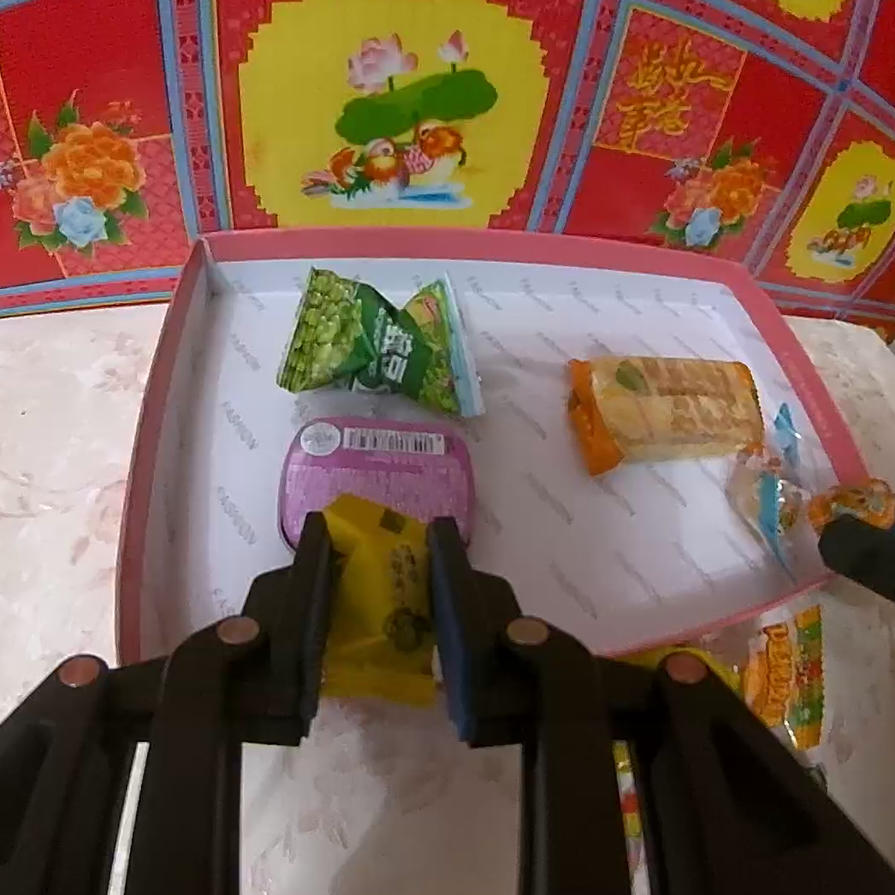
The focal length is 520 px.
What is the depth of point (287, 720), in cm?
6.5
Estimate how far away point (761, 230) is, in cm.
22.4
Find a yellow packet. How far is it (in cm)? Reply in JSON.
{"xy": [379, 647], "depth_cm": 9.7}
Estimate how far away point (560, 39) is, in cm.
15.2
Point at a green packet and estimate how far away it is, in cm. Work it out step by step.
Pixel: (351, 338)
Opposite edges: (295, 324), (468, 348)
Apparent span = sqrt((468 - 295)^2 + (348 - 324)^2) = 175 px
Real span ≈ 6.4 cm
Distance from the camera = focal length * real span / apparent span = 520 * 6.4 / 175 = 19.0 cm
